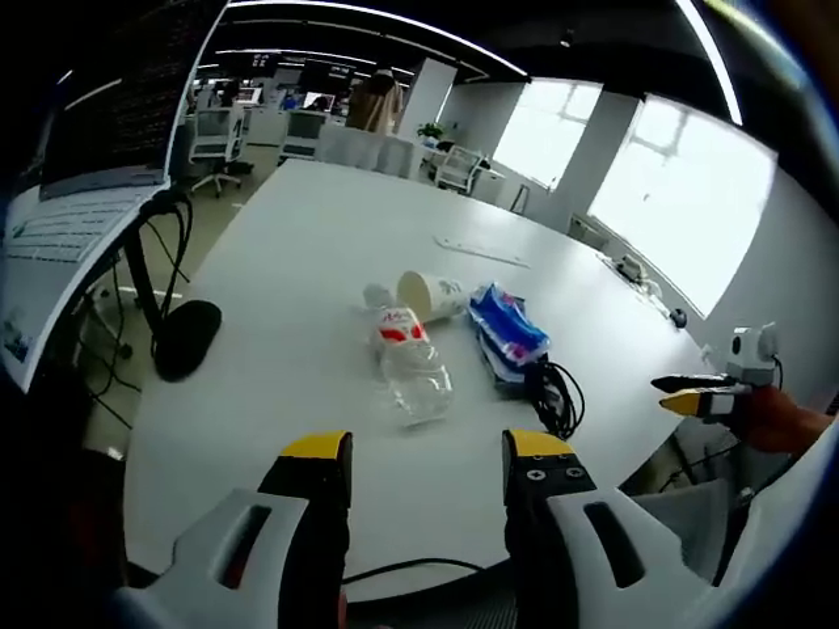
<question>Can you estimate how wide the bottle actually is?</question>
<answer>5.4 centimeters</answer>
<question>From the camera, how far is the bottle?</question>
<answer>26.5 centimeters</answer>
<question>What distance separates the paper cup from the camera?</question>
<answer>34.0 centimeters</answer>
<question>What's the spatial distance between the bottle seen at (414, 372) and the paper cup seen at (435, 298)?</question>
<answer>10.9 centimeters</answer>
